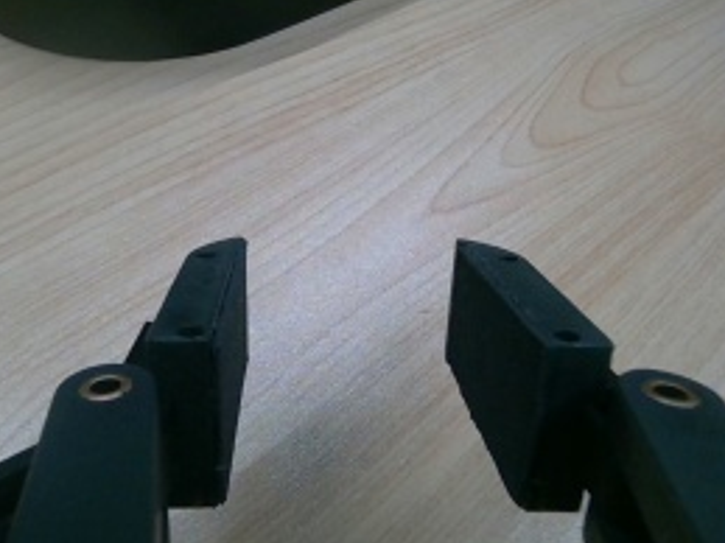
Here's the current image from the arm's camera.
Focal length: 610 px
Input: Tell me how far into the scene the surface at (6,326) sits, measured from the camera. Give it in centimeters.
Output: 13.0 cm.
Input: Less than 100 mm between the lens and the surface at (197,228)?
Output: No.
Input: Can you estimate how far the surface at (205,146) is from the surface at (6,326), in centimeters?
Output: 7.4 cm.
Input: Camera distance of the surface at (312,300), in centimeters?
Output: 14.7 cm.
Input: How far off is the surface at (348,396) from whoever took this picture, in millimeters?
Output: 134 mm.
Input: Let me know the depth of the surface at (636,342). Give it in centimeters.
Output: 15.3 cm.
